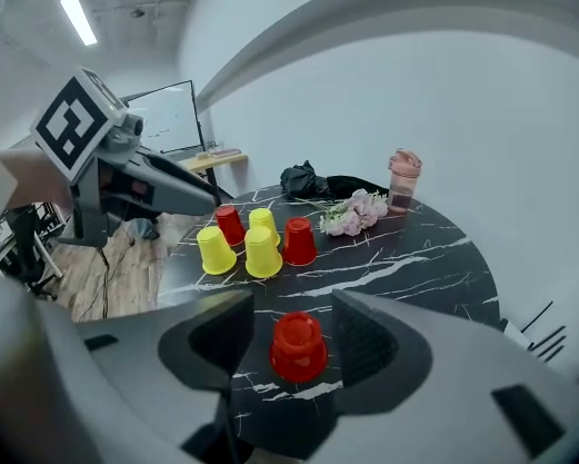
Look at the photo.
Of the lone upturned red cup at 300,351 and the spot at pixel 313,68, the camera is farther from the spot at pixel 313,68.
Looking through the camera, the spot at pixel 202,262 is about 13.8 inches away.
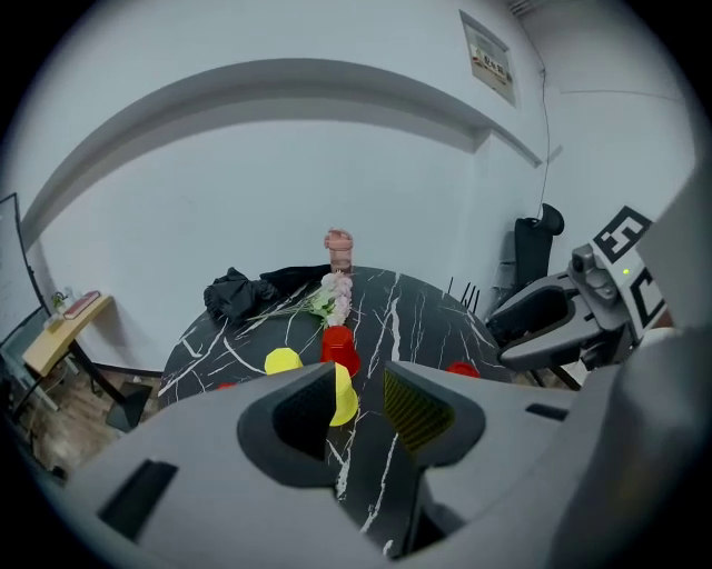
Of the black table at 422,322 and the spot at pixel 393,305, the camera is farther from the spot at pixel 393,305.
Looking through the camera, the yellow cup at 344,396 is about 7.2 inches away.
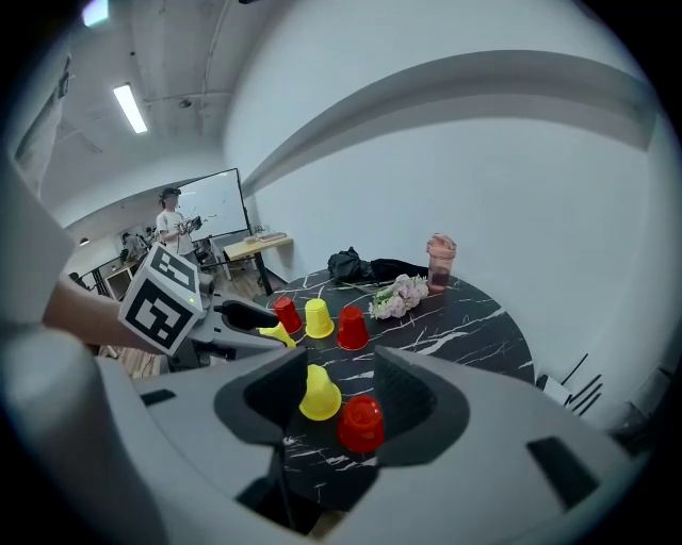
Of the spot at pixel 293,210 and the flowers at 401,296, the camera is farther from the spot at pixel 293,210.
Looking through the camera, the spot at pixel 271,380 is about 2.8 inches away.
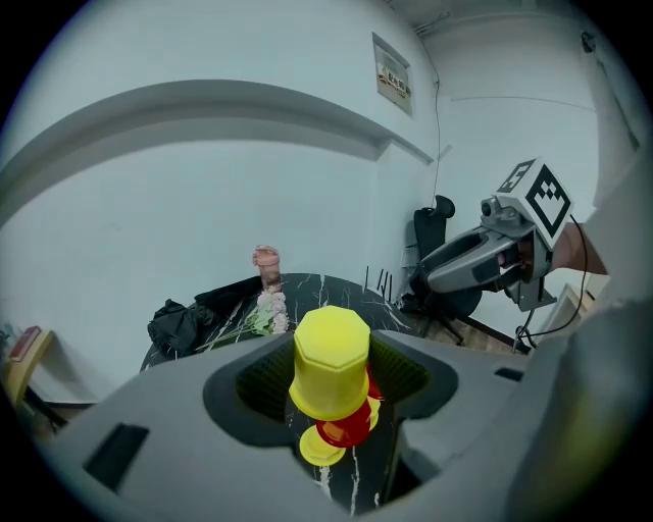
Of the spot at pixel 347,300 and the spot at pixel 404,140, the camera is farther from the spot at pixel 404,140.
Looking through the camera, the spot at pixel 290,301 is about 21.1 inches away.
